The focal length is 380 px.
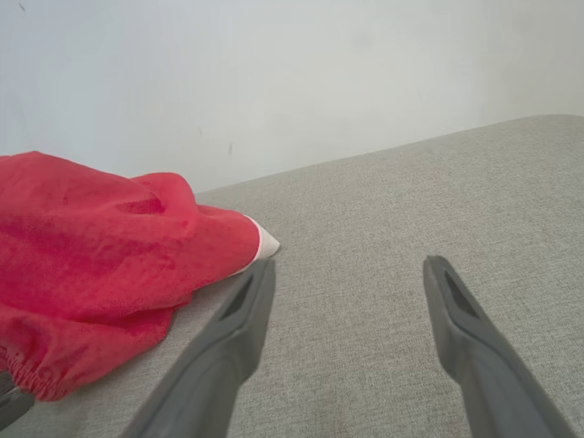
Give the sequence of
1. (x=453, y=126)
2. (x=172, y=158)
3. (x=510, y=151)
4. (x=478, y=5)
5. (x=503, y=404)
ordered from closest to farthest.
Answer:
(x=503, y=404) < (x=510, y=151) < (x=478, y=5) < (x=453, y=126) < (x=172, y=158)

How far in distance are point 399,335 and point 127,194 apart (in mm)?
185

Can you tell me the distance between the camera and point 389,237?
0.864 ft

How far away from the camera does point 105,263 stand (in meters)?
0.224

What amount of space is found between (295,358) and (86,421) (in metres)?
0.116

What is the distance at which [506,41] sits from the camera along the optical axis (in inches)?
20.05

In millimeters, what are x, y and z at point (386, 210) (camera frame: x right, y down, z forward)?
(78, -8, 296)

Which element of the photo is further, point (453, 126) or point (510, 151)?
point (453, 126)

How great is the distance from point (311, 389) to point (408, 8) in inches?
20.46

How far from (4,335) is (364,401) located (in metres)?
0.173

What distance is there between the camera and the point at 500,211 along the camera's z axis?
0.254m

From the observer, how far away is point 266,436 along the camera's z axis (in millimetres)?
167

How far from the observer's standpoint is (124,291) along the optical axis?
8.76 inches

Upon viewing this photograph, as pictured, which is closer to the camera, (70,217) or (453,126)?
(70,217)

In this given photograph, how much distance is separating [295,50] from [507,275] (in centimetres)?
45.3

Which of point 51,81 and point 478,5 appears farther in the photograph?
point 51,81

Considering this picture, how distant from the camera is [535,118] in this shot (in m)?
0.435

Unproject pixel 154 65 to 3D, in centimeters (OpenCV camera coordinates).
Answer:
(-18.4, -20.9, 57.0)

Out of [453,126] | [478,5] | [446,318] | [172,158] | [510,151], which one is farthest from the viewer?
[172,158]

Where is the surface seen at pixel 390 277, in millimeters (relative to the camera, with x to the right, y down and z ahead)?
(63, 37, 228)

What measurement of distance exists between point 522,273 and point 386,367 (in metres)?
0.102

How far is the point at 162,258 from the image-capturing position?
228mm

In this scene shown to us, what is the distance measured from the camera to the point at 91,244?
22.1 centimetres
